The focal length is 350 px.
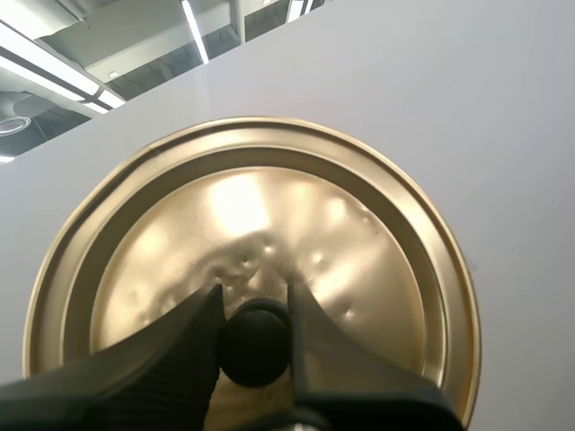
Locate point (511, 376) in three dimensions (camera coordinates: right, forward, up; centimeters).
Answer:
(14.8, 23.5, -11.0)

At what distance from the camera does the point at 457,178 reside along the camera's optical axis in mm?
265

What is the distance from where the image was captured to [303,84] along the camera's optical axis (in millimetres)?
277

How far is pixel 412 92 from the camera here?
0.28 meters

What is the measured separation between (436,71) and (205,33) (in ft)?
0.93

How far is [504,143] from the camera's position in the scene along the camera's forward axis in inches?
10.74

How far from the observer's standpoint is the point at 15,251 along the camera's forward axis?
0.781ft

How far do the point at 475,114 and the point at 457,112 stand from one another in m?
0.01

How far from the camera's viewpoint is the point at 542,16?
29.9 centimetres

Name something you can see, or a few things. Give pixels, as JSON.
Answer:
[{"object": "gold lid", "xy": [358, 242]}]

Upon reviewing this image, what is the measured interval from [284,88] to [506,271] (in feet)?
0.71

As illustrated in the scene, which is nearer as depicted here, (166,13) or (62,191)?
(62,191)

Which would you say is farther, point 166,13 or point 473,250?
point 166,13

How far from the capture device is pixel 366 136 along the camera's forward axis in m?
0.27

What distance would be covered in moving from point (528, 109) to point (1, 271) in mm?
411

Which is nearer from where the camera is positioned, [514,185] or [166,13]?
[514,185]

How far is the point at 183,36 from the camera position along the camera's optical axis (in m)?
0.43

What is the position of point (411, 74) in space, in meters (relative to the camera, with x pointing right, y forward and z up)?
(0.096, 0.284, 0.114)
